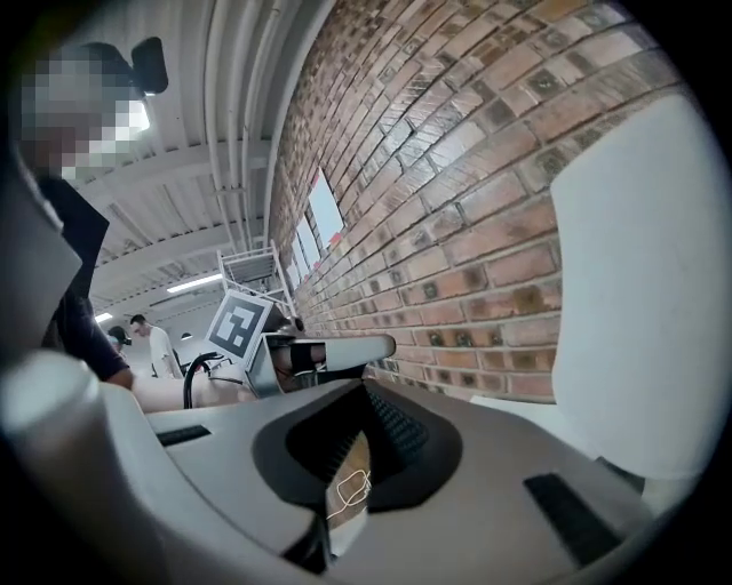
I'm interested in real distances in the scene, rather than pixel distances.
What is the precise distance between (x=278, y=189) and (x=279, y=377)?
5.016 feet

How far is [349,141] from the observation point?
44.6 cm

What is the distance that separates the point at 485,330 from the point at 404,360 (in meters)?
0.302

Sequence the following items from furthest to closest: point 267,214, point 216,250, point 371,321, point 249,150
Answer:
point 216,250 → point 267,214 → point 249,150 → point 371,321

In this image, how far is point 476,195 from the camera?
9.83 inches

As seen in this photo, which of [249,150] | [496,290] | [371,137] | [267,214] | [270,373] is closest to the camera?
[270,373]

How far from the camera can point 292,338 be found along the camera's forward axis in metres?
0.152

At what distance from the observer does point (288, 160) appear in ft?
2.882

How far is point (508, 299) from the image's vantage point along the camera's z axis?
0.255 metres

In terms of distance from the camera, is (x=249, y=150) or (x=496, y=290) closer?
(x=496, y=290)

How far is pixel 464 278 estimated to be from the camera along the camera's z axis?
12.39 inches

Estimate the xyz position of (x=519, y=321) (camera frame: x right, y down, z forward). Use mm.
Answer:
(274, 56, 244)

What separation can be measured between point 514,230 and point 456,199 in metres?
0.118

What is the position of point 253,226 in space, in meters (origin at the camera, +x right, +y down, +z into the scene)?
(-1.834, -1.044, 2.438)

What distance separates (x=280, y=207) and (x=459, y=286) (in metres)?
1.461

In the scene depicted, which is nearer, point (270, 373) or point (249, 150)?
point (270, 373)

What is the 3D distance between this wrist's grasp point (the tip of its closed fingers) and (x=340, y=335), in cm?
85.3

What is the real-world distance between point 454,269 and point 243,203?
7.500ft

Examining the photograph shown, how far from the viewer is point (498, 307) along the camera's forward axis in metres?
0.273

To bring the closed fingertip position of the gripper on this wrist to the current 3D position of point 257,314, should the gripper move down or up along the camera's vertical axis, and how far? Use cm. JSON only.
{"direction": "up", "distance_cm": 3.1}

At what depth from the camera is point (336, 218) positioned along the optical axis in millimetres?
624

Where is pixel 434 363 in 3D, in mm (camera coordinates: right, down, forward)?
(189, 203, 437)

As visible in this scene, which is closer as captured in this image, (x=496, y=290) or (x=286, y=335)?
(x=286, y=335)

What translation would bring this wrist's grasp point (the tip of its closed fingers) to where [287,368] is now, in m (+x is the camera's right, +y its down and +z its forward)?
(-0.065, 0.019, 0.038)

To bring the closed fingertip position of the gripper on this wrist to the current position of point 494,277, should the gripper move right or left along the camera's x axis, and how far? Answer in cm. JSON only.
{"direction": "right", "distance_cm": 23.8}

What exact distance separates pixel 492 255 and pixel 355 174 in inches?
17.69

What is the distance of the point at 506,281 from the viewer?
0.826 ft
